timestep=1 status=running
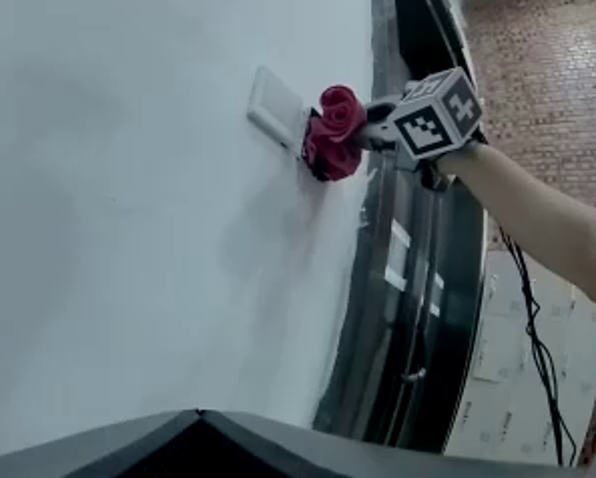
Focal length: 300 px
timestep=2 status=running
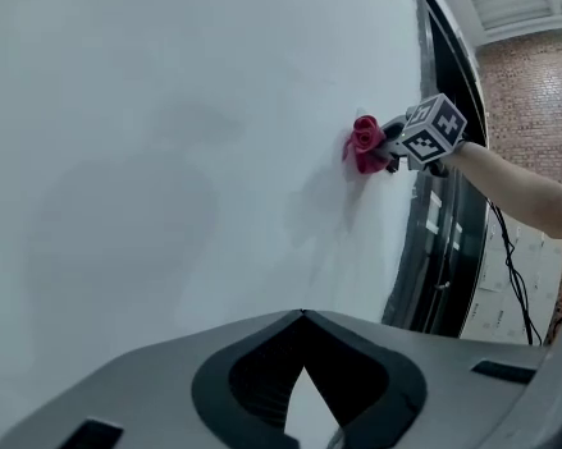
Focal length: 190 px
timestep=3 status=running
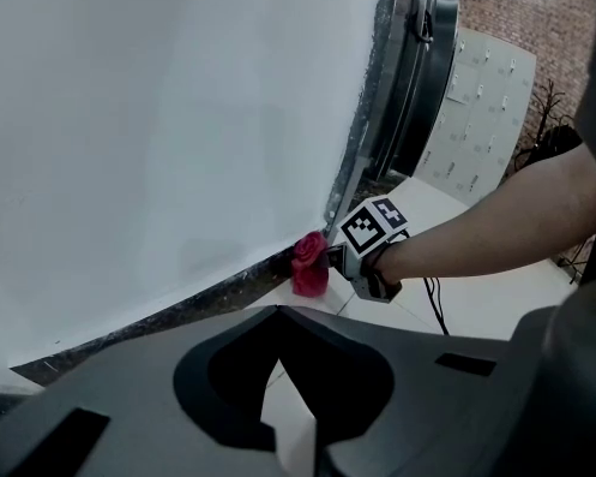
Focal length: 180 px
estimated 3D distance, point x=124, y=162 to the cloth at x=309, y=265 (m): 0.33
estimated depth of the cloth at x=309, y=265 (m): 0.36
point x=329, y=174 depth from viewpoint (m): 0.35
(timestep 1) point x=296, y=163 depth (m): 0.42
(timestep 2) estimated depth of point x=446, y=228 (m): 1.07
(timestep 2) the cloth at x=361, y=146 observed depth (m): 0.33
